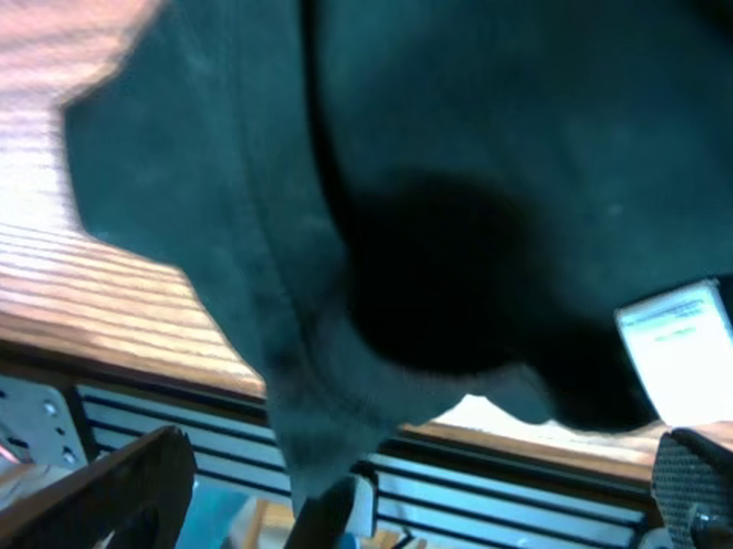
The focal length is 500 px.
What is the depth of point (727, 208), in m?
0.133
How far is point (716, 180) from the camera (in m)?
0.131
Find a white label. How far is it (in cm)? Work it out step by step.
Position in the image: (689, 354)
Opposite edges: (662, 294), (716, 421)
Apparent size = sqrt((716 - 662)^2 + (421 - 294)^2) = 138 px
Physical size ≈ 3.6 cm
Depth = focal length * physical size / apparent size = 500 * 3.6 / 138 = 13.0 cm
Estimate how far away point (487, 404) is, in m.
0.241
